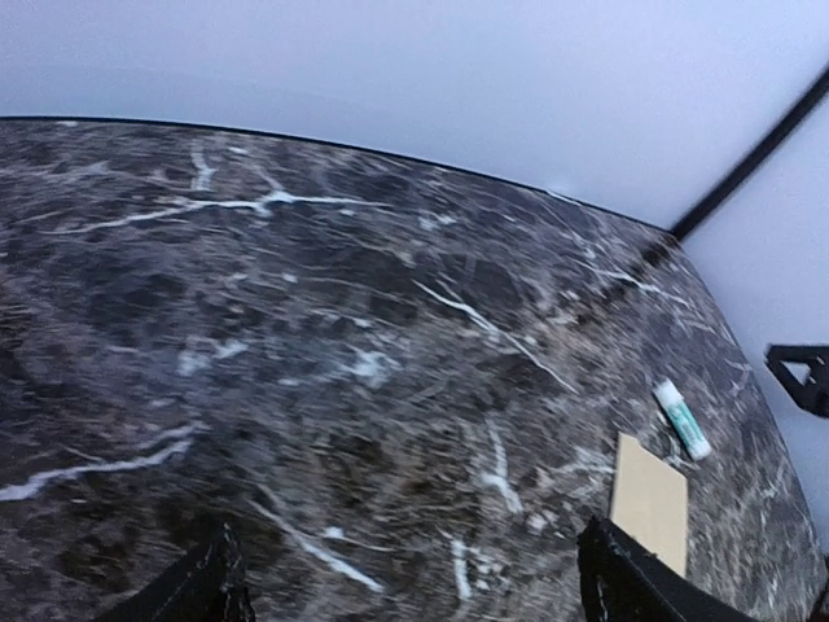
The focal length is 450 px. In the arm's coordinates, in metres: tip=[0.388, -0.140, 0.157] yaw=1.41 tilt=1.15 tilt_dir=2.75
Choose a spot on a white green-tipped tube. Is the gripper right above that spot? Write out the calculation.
White green-tipped tube: pixel (666, 394)
Where the gripper would land: (289, 580)
Error right in the picture ≈ 0.365 m
Error up in the picture ≈ 0.171 m
Picture right, in the arm's axes = (cos(yaw), sin(yaw)) = (cos(1.41), sin(1.41)) = (0.160, 0.987)
Picture up, in the arm's axes = (-sin(yaw), cos(yaw)) = (-0.987, 0.160)
Move = error right × picture right + error up × picture up = 0.365 × (0.160, 0.987) + 0.171 × (-0.987, 0.160) = (-0.110, 0.388) m
New position = tip + move = (0.388, -0.140) + (-0.110, 0.388) = (0.278, 0.248) m
Distance to move = √((-0.110)² + 0.388²) = 0.403 m
Lined up (within 0.02 m)? 0.403 ≥ 0.02, so no
